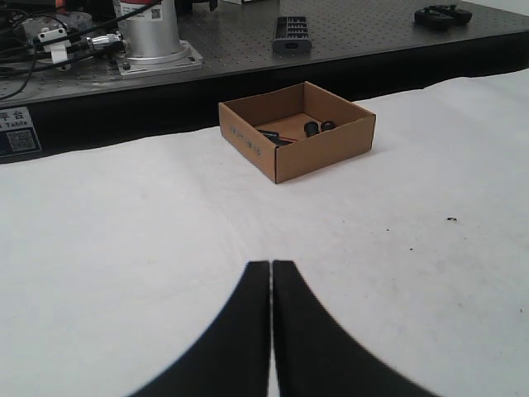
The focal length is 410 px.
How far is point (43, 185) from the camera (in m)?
0.485
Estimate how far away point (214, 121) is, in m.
0.671
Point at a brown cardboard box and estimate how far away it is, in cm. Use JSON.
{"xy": [283, 111], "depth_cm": 61.5}
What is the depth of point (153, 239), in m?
0.402
